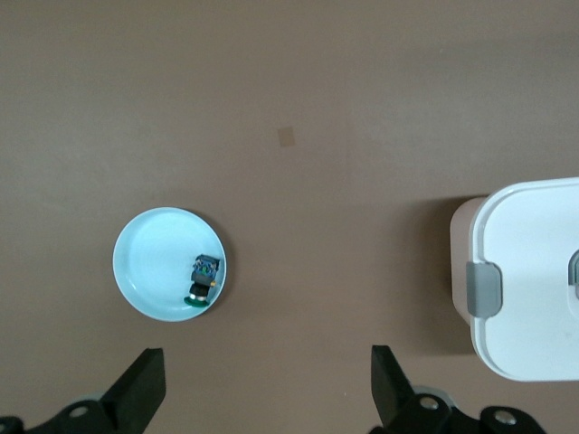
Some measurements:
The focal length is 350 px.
**Question:** Does the blue plate at (149, 267) fall at a range of less than 100 cm from the camera? (Y/N)
**Answer:** Y

**Question:** i need the depth for the small switch at (205, 276)
**Answer:** about 54.7 cm

**Question:** whether point (386, 91) is farther from the viewer than the white box at (529, 280)
(Y/N)
**Answer:** Y

**Question:** Depth comparison between point (526, 36) and point (550, 316): which is farther?
**Answer:** point (526, 36)

**Question:** Estimate the distance from the camera to point (192, 156).
**Answer:** about 55.8 cm

**Question:** Find how much deeper point (372, 320) is than point (542, 312) in this image.
**Answer:** about 17.1 cm

